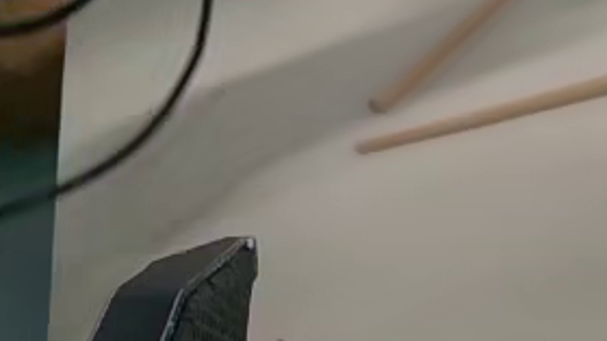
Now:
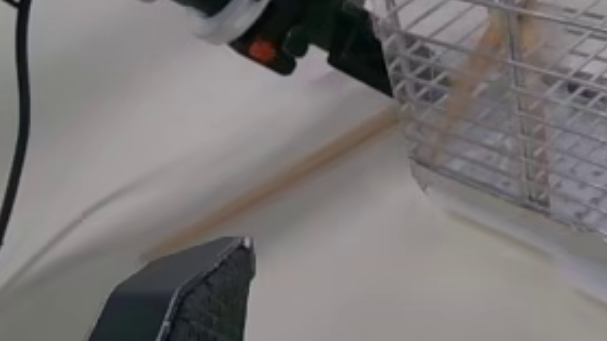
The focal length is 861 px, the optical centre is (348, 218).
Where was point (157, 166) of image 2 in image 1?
[385, 56]
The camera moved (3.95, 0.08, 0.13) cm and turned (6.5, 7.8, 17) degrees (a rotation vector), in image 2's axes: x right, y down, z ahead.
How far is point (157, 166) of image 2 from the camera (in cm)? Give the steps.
Same point in image 1: (385, 56)
Lens distortion: small
Corrected for the turn = (385, 56) rotated by (-6.5, -7.8, -17) degrees = (235, 167)
Disparity in x = 235 - 157 = 78 px
Pixels from centre = 235 - 348 = -113 px
Depth = (focal length · move right - pixels from centre · move ahead) / disparity = (861 · 3.95 - (-113) · 0.13) / 78 = (3400.95 - (-14.69)) / 78 = 3415.64 / 78 = 43.8 cm
